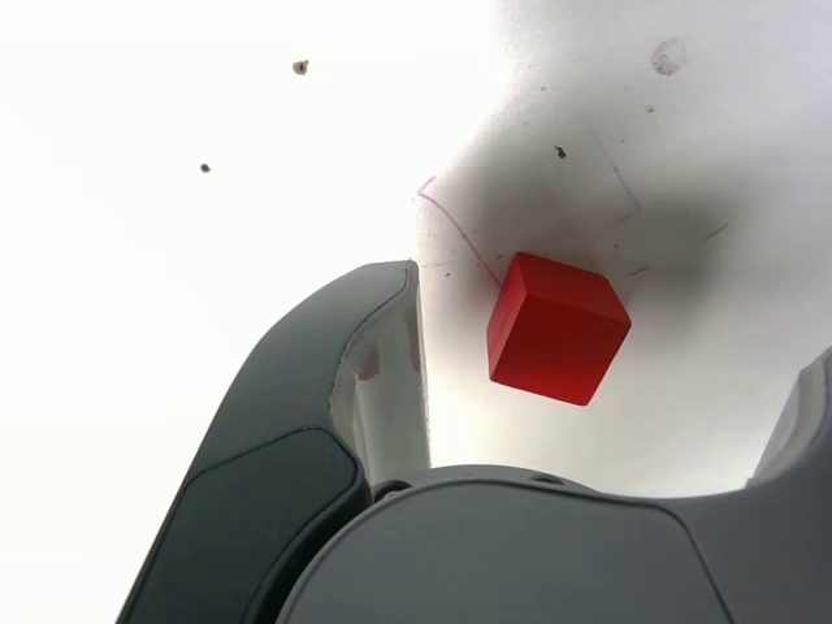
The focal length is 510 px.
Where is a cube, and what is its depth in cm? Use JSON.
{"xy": [557, 328], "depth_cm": 18.2}
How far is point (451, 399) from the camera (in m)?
0.252
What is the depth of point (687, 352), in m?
0.226
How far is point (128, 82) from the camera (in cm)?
19.4
